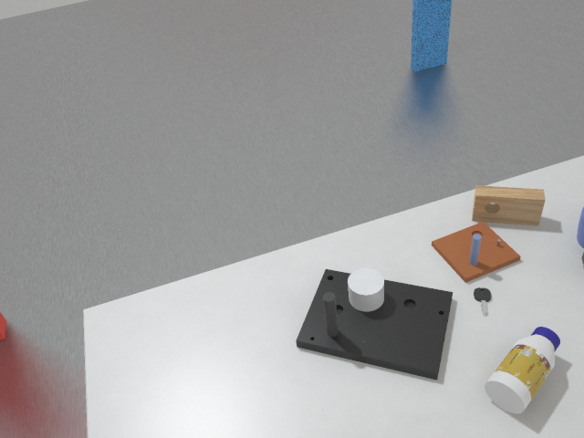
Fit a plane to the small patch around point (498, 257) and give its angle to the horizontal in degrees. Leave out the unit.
0
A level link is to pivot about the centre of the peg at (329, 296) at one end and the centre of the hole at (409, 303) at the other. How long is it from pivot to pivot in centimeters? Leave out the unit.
10.8
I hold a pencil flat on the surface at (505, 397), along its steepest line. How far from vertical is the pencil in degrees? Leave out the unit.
0
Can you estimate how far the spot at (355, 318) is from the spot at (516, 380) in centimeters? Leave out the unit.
20.3
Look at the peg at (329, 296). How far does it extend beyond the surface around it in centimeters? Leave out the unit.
6.8
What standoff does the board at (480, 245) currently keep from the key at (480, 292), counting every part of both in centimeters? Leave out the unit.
1.7
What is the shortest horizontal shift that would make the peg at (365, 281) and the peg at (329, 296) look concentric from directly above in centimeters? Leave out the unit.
7.0
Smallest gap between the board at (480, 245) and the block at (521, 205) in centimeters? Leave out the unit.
0.8
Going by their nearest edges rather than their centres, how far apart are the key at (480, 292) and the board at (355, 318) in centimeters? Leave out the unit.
2.8
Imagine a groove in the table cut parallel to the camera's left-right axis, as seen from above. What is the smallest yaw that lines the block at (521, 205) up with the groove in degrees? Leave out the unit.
14
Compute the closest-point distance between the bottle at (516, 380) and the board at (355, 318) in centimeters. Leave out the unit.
5.2
